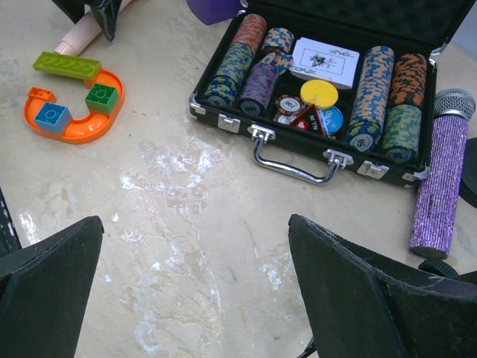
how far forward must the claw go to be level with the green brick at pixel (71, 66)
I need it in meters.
0.357

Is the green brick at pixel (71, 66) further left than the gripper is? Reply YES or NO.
YES

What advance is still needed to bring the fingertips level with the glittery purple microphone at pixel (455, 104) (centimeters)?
26.9

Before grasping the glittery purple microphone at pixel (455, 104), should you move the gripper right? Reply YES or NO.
YES

